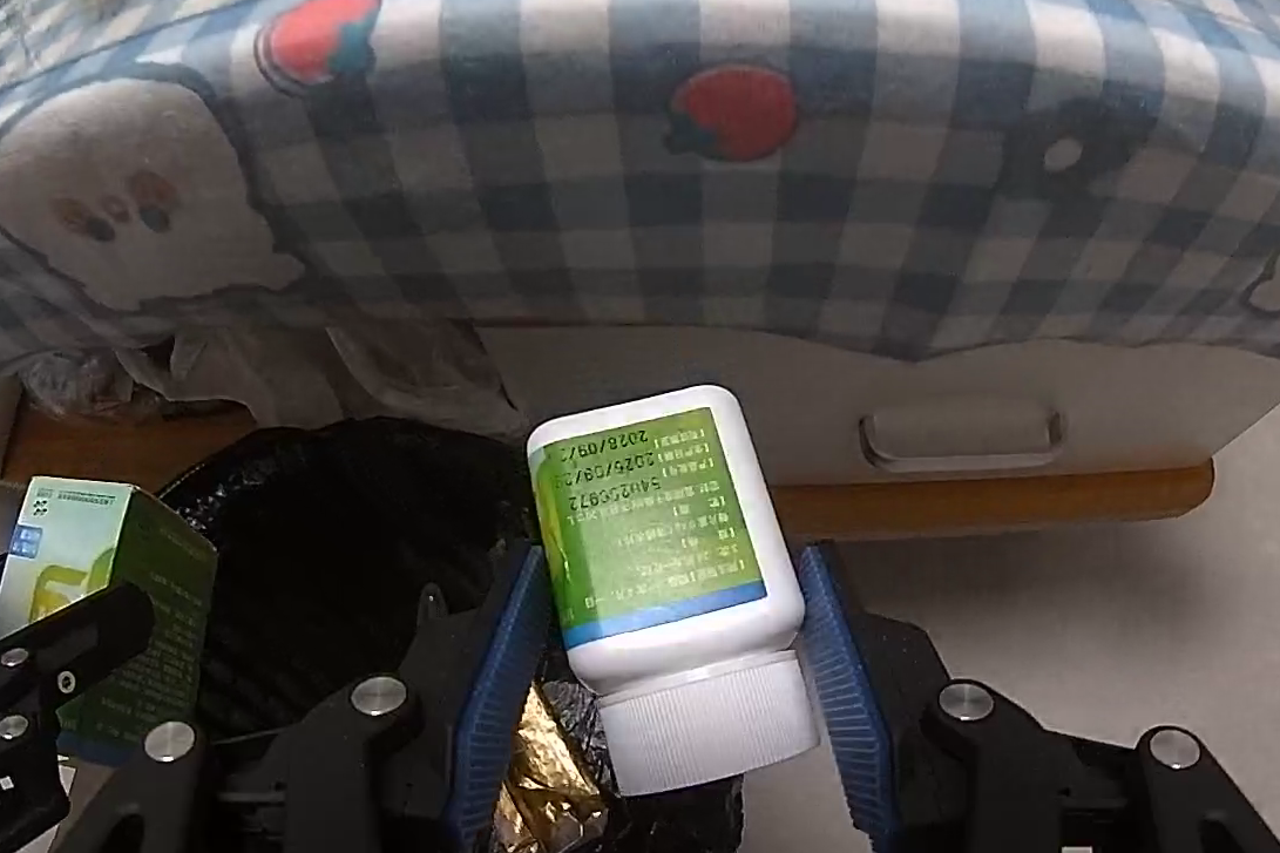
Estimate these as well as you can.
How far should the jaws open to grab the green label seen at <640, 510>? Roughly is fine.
3 centimeters
